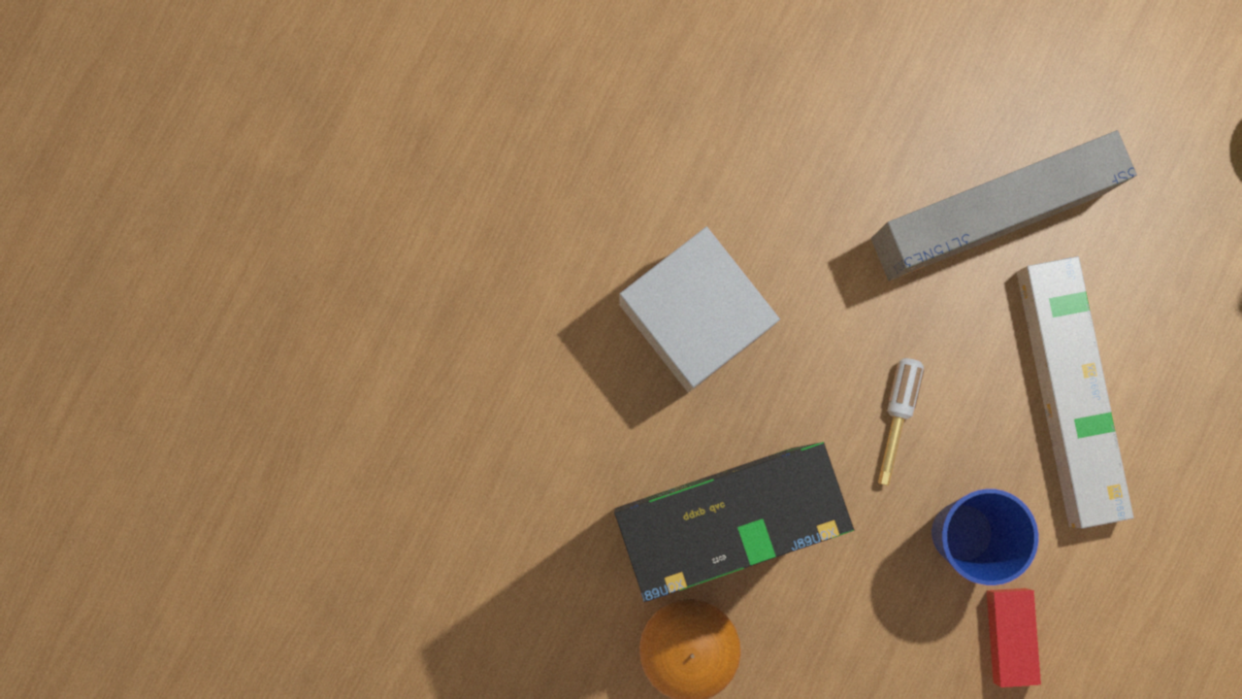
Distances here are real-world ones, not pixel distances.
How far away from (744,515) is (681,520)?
4.1 cm

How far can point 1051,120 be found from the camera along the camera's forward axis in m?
1.35

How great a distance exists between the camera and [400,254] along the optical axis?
1347 mm

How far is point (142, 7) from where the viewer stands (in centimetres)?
136.2

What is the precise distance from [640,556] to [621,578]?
217 mm

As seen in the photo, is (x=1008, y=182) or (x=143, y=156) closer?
(x=1008, y=182)

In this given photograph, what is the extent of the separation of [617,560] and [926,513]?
241 mm

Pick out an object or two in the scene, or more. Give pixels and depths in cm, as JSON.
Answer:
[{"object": "block", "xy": [1013, 637], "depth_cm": 129.8}]

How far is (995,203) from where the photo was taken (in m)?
1.26

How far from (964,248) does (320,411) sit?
50.9 centimetres

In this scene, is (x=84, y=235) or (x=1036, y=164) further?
(x=84, y=235)

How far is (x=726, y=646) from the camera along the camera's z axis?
126.3cm

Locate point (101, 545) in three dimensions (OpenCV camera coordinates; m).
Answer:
(-0.401, 0.151, 1.329)

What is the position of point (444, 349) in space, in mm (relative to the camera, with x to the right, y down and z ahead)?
(-137, 0, 1341)

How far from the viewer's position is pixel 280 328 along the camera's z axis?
134.2 centimetres

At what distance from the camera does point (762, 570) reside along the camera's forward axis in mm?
1329

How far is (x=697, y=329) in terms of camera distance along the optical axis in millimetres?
1259
